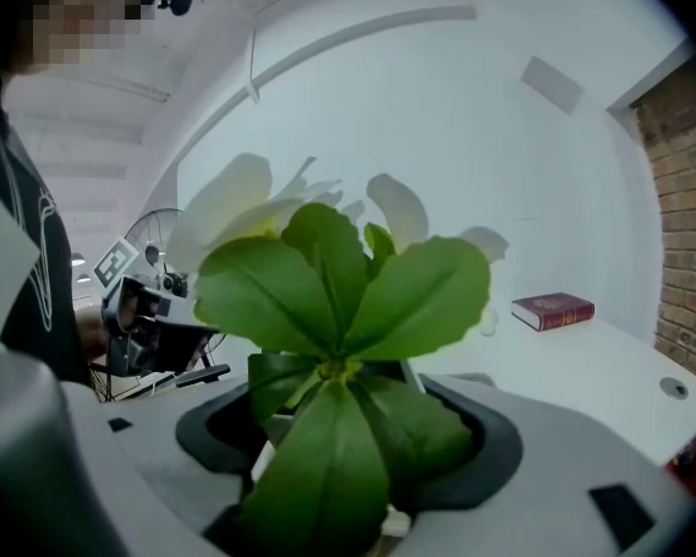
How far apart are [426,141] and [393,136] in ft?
0.39

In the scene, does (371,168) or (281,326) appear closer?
(281,326)

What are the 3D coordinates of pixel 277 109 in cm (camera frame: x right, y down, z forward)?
(-35.3, -84.4, 69.4)

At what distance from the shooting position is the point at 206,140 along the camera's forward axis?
3.010ft

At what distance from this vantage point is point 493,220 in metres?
0.49

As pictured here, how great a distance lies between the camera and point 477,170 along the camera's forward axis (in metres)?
0.48

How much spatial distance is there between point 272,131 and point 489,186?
96.4 centimetres

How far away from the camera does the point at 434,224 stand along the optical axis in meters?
0.56

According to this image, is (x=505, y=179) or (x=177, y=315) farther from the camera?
(x=505, y=179)

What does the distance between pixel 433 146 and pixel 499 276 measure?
48.8 cm

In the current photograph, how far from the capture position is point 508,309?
501 mm

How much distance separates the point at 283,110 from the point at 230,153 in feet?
1.34

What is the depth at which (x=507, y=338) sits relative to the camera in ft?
1.25

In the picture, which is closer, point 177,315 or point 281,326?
point 281,326

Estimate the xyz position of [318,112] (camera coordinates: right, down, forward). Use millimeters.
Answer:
(-125, -718, 630)

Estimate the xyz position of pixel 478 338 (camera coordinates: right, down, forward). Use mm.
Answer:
(346, 159, 419)

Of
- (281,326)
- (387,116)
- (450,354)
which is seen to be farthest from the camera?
(387,116)

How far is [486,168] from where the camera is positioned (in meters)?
0.47

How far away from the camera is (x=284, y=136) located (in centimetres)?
70.5

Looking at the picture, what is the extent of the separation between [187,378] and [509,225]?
49.67 inches

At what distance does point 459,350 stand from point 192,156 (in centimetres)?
192.2

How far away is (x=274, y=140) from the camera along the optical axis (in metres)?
0.72

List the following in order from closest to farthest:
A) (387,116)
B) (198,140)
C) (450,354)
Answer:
(450,354)
(387,116)
(198,140)
